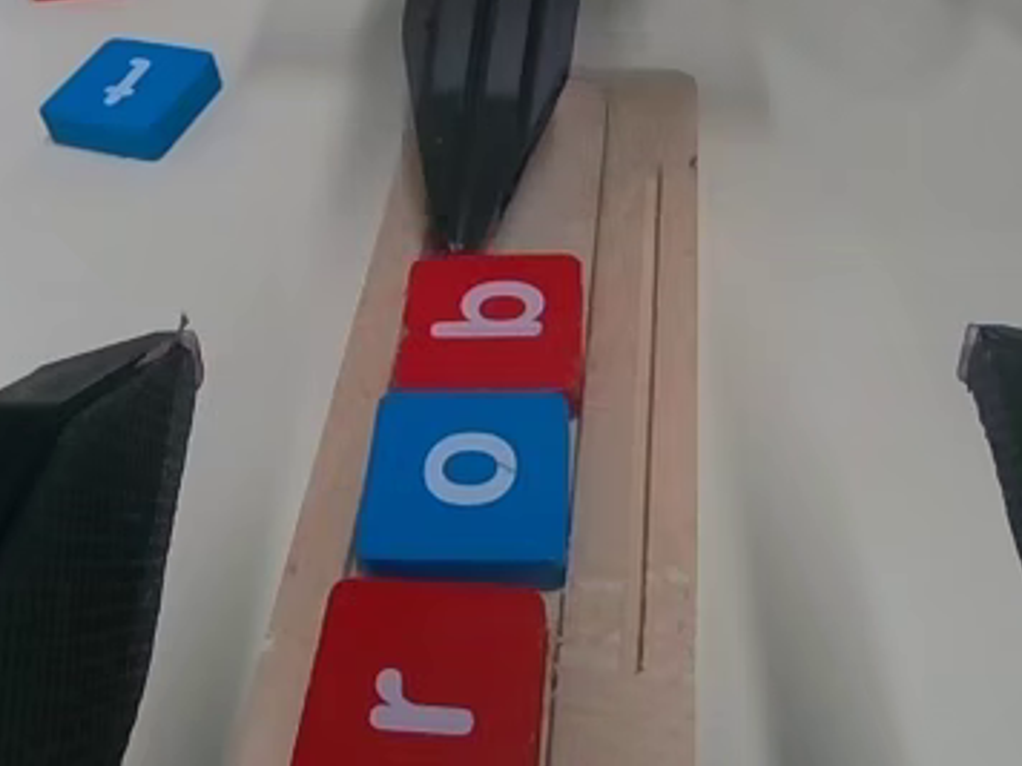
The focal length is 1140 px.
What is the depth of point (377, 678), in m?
0.142
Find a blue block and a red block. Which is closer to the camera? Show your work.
Blue block: pixel (133, 96), depth ≈ 24.5 cm
Red block: pixel (420, 733), depth ≈ 13.6 cm
Comparison: 13.6 < 24.5
Closer: red block
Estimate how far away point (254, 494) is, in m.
0.178
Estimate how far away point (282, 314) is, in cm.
20.4
